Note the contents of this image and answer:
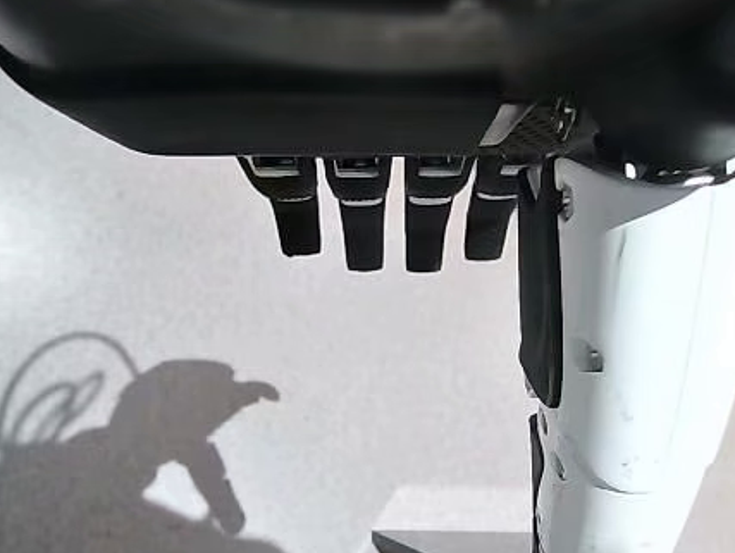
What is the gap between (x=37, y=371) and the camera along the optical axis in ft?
1.651

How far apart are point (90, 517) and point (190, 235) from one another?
11.24 inches

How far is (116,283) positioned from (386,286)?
29.5 centimetres

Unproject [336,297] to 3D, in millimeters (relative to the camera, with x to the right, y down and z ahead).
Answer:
(-36, 25, 653)

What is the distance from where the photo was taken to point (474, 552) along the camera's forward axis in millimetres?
512

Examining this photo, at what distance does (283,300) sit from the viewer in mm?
623

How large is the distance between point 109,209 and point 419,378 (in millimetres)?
378

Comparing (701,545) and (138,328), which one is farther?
(701,545)

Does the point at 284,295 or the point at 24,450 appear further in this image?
the point at 284,295

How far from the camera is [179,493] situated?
0.504 m

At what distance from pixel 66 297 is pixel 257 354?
0.183 metres

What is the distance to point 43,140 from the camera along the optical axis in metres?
0.592

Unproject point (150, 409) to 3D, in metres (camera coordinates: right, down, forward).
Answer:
(-0.200, 0.124, 0.525)

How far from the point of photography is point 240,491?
1.721ft

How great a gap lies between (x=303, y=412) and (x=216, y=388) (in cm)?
9.2

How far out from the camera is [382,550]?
21.23 inches

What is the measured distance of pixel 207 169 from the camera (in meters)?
0.652

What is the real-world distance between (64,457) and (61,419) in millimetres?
33

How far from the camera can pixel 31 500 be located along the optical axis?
0.462 m

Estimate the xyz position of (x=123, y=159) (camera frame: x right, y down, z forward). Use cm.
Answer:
(-25.8, -12.3, 61.7)

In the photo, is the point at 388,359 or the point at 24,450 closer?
the point at 24,450
